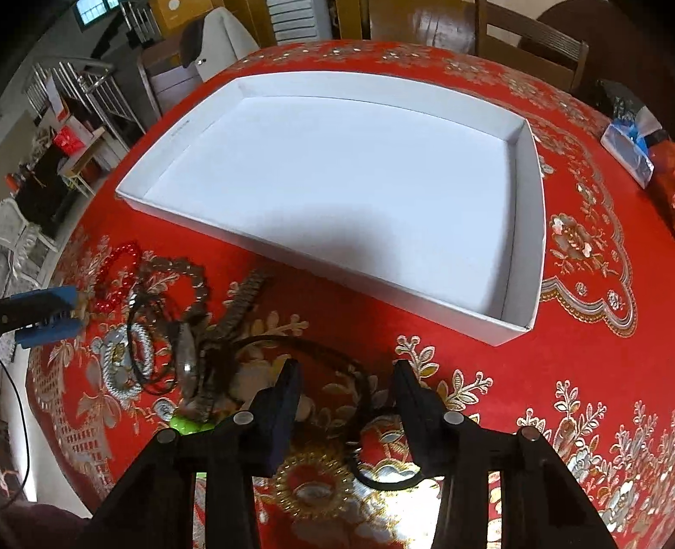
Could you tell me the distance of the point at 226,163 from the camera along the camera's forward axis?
0.690 feet

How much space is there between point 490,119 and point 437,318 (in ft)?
0.649

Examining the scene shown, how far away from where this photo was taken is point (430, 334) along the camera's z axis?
0.423 ft

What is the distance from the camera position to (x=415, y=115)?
0.706 feet

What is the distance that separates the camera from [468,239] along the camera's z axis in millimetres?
149

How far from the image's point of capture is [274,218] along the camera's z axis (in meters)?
0.171

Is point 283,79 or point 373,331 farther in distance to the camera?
point 283,79

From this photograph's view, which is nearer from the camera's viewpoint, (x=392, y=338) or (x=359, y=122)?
(x=392, y=338)

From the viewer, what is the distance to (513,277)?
0.132 metres

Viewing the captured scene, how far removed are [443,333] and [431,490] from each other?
83mm

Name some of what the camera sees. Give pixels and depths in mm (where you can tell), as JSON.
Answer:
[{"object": "black cord necklace", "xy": [321, 360]}, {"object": "empty white tray", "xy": [528, 235], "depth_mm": 130}, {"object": "blue tissue pack", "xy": [628, 148]}]

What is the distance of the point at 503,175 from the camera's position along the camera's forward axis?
17.3cm

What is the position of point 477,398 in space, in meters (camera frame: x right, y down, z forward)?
(0.071, 0.061, 0.111)

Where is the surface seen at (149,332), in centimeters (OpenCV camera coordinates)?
(-13.0, 3.6, 14.6)

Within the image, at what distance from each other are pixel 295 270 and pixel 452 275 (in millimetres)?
90

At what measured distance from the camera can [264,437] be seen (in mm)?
67

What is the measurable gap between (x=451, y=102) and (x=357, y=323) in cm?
21.3

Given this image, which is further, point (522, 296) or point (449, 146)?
point (449, 146)
